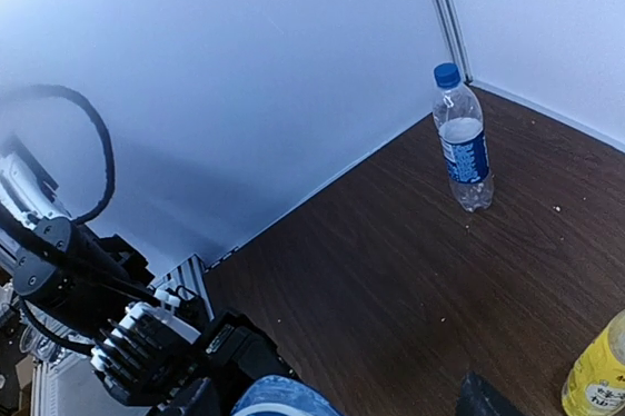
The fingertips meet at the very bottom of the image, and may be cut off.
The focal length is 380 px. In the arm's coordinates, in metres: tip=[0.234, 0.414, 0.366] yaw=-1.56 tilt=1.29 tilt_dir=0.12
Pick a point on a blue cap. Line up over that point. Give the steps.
Blue cap: at (446, 73)
Going straight down, the gripper lands: below the picture
Gap right in the picture: about 0.100 m
Gap up in the picture: about 0.367 m
Picture right, in the arm's axes = (cos(yaw), sin(yaw)) = (cos(-1.56), sin(-1.56)) = (0.011, -1.000)
Picture up, in the arm's axes = (-sin(yaw), cos(yaw)) = (1.000, 0.011)
Move = gap right * picture right + gap up * picture up = 0.100 * (0.011, -1.000) + 0.367 * (1.000, 0.011) = (0.368, -0.096) m
Goal = tip + move = (0.234, 0.414) + (0.368, -0.096) = (0.602, 0.318) m
Length of the move = sqrt(0.368^2 + (-0.096)^2) = 0.380 m
Lined up already (within 0.02 m)? 0.380 >= 0.02, so no
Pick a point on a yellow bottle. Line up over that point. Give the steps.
Yellow bottle: at (619, 362)
Going straight down, the gripper lands: below the picture
Gap right in the picture: about 0.139 m
Gap up in the picture: about 0.036 m
Picture right, in the arm's axes = (cos(yaw), sin(yaw)) = (cos(-1.56), sin(-1.56)) = (0.011, -1.000)
Picture up, in the arm's axes = (-sin(yaw), cos(yaw)) = (1.000, 0.011)
Move = gap right * picture right + gap up * picture up = 0.139 * (0.011, -1.000) + 0.036 * (1.000, 0.011) = (0.038, -0.139) m
Goal = tip + move = (0.234, 0.414) + (0.038, -0.139) = (0.272, 0.275) m
Length of the move = sqrt(0.038^2 + (-0.139)^2) = 0.144 m
Lined up already (within 0.02 m)? 0.144 >= 0.02, so no
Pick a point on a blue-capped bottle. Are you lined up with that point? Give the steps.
Blue-capped bottle: at (456, 109)
Going straight down, the gripper lands: below the picture
Gap right in the picture: about 0.099 m
Gap up in the picture: about 0.364 m
Picture right, in the arm's axes = (cos(yaw), sin(yaw)) = (cos(-1.56), sin(-1.56)) = (0.011, -1.000)
Picture up, in the arm's axes = (-sin(yaw), cos(yaw)) = (1.000, 0.011)
Move = gap right * picture right + gap up * picture up = 0.099 * (0.011, -1.000) + 0.364 * (1.000, 0.011) = (0.365, -0.095) m
Goal = tip + move = (0.234, 0.414) + (0.365, -0.095) = (0.599, 0.319) m
Length of the move = sqrt(0.365^2 + (-0.095)^2) = 0.377 m
Lined up (within 0.02 m)? 0.377 >= 0.02, so no
